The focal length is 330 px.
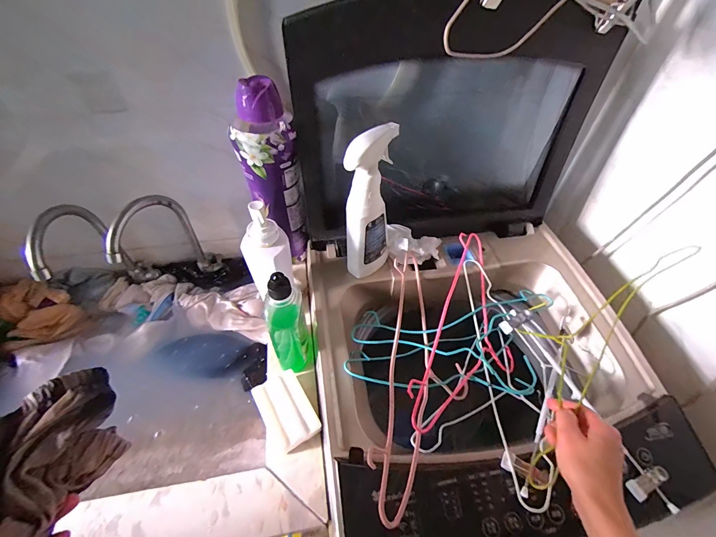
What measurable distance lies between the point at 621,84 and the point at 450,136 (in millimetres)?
348

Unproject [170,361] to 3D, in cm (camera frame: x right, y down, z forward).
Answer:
(-36.8, 18.2, 64.2)

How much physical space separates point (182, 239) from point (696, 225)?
3.168 feet

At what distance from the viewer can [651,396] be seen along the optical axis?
504 millimetres

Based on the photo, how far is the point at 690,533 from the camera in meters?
0.620

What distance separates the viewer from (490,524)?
39.9cm

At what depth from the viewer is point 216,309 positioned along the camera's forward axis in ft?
2.343

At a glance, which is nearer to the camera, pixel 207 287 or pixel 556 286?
pixel 556 286

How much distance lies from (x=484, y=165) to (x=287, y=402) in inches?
24.57

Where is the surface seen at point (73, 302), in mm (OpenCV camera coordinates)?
(-610, 74, 704)

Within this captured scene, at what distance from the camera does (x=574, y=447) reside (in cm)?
33.7

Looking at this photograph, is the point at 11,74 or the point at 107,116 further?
the point at 107,116

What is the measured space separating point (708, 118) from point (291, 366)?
0.794 meters

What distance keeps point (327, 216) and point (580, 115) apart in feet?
1.615

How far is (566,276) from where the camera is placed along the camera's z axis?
2.061 feet

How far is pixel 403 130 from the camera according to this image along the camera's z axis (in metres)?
0.638

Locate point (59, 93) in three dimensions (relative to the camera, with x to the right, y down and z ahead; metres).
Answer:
(-0.511, -0.299, 0.561)

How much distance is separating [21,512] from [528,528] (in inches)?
19.78

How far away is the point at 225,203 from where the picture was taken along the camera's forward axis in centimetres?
101.5

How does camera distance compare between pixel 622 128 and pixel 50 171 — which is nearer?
pixel 622 128

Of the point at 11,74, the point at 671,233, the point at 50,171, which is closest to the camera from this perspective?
the point at 11,74

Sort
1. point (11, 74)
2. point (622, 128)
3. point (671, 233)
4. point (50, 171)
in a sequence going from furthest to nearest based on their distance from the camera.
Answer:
point (50, 171) → point (622, 128) → point (671, 233) → point (11, 74)

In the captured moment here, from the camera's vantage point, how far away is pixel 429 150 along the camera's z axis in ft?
2.252
